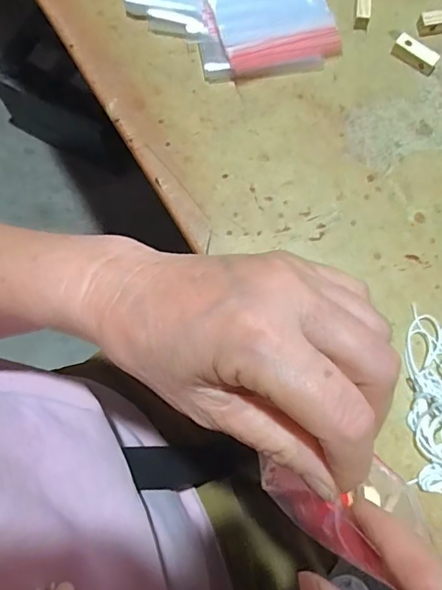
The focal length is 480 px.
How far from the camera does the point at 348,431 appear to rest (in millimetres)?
155

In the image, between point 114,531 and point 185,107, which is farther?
point 185,107

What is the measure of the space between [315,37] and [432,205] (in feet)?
0.473

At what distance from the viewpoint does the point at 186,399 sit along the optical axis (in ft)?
0.611

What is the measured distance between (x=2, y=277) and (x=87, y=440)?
5.10 inches

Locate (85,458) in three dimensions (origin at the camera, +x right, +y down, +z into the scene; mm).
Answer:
(-84, 102, 296)

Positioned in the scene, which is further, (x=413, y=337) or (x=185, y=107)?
(x=185, y=107)

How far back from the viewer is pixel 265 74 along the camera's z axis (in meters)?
0.340

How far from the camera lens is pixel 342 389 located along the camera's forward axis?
158 millimetres

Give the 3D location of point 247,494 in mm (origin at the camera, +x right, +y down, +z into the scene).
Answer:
(28, 209, 499)

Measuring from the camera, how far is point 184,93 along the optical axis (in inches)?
13.24

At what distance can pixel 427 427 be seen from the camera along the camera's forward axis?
0.884 ft

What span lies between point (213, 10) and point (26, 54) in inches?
34.98

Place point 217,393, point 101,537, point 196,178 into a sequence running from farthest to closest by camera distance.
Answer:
point 196,178 → point 101,537 → point 217,393

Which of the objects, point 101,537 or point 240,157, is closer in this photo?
point 101,537

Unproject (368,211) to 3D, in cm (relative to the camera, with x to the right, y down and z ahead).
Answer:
(9.7, -5.4, 31.3)

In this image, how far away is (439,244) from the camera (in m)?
0.306

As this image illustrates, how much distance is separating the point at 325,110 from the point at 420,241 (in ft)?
0.369

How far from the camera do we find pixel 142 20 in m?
0.352

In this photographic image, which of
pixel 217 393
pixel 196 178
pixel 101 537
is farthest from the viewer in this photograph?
pixel 196 178

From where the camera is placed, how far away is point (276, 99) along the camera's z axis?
33.7cm

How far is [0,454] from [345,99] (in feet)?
1.015

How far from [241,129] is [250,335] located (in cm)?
21.3
